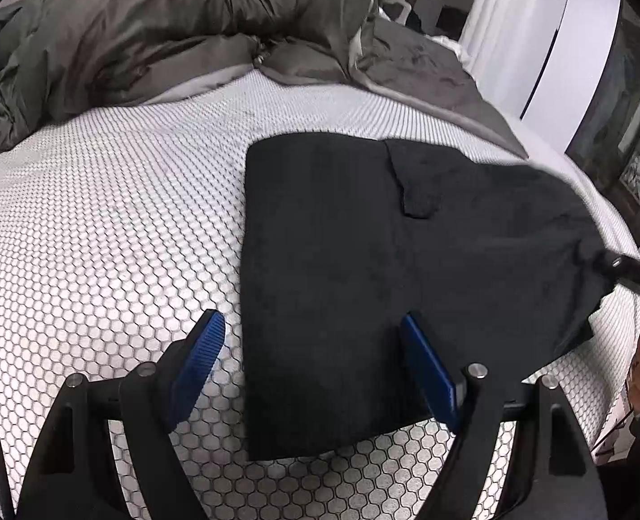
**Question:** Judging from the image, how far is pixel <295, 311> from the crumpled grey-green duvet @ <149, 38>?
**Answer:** 561 millimetres.

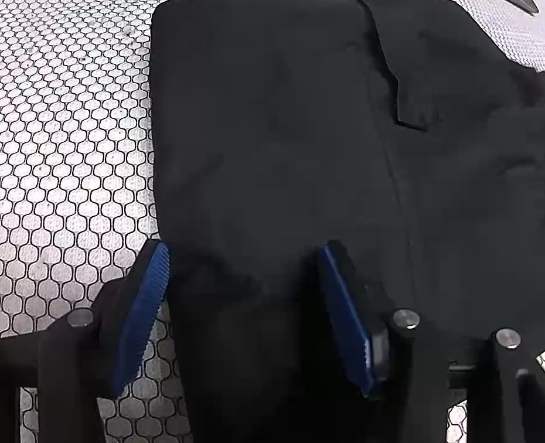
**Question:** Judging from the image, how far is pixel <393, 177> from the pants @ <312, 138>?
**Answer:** 42 millimetres.

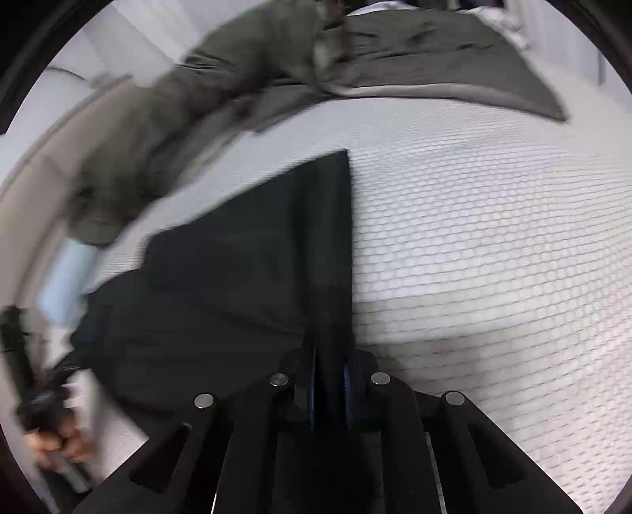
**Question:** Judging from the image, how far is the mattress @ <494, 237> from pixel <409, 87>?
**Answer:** 319 millimetres.

